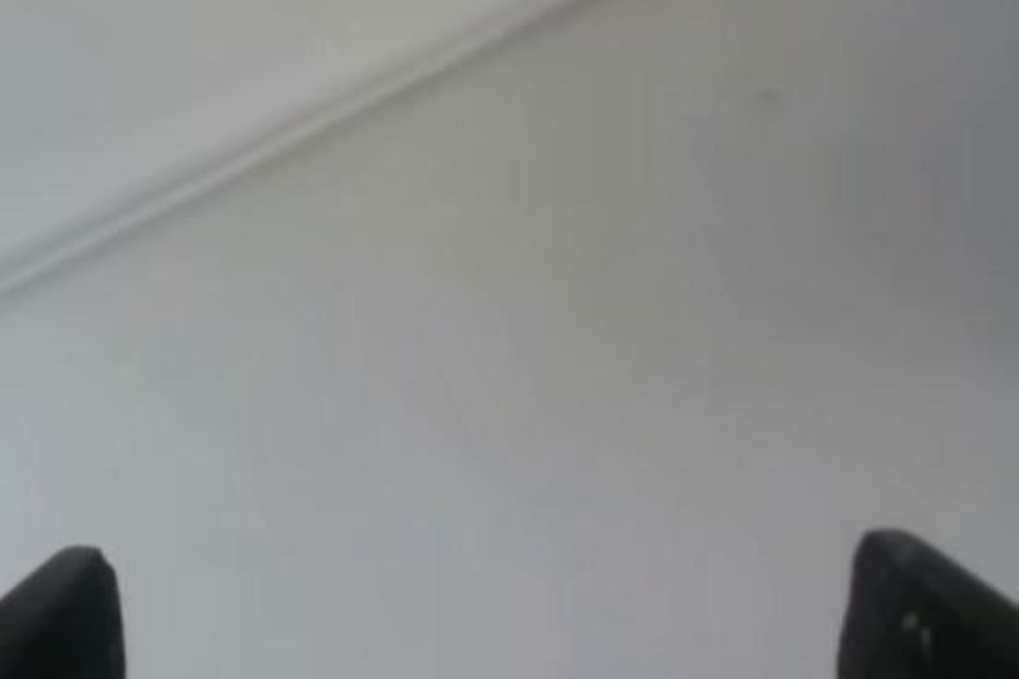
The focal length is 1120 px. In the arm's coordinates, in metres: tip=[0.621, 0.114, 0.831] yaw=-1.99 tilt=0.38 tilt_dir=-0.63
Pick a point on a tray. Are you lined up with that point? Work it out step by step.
Tray: at (78, 43)
Going straight down, the gripper lands at: (413, 446)
Error right in the image ≈ -0.062 m
Error up in the image ≈ 0.078 m
Image right, in the arm's axes = (cos(yaw), sin(yaw)) = (cos(-1.99), sin(-1.99)) = (-0.407, -0.913)
Image up, in the arm's axes = (-sin(yaw), cos(yaw)) = (0.913, -0.407)
Move = error right · image right + error up · image up = -0.062 · (-0.407, -0.913) + 0.078 · (0.913, -0.407) = (0.096, 0.025) m
Target = tip + move = (0.621, 0.114) + (0.096, 0.025) = (0.717, 0.139) m
Length of the move = √(0.096² + 0.025²) = 0.099 m
Lined up (within 0.02 m)? 0.099 ≥ 0.02, so no
